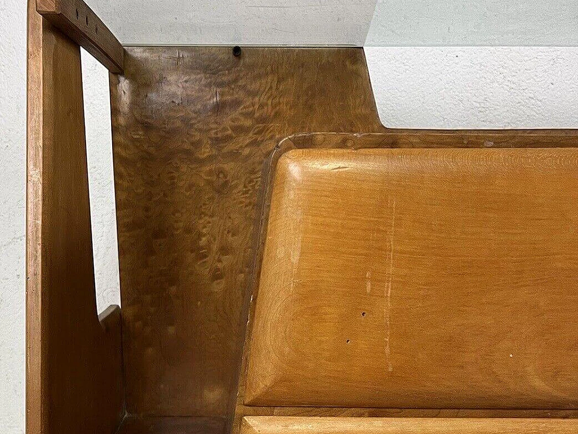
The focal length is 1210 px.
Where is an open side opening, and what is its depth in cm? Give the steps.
Location: (101, 181)
Edge pixels: (90, 54), (108, 304)
Apparent size = √((108 − 90)² + (304 − 54)²) = 251 px
Actual size ≈ 31.0 cm
Distance from the camera = focal length × actual size ÷ apparent size = 1210 × 31.0 ÷ 251 = 149.4 cm
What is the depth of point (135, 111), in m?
1.33
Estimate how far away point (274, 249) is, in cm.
82.6
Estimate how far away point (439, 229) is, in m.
0.82
